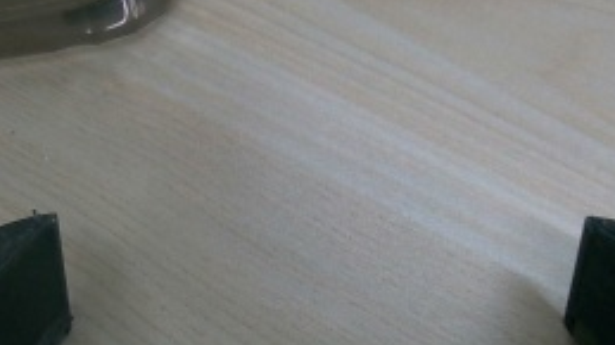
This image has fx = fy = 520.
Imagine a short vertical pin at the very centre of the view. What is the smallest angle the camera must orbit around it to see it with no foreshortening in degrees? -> 60
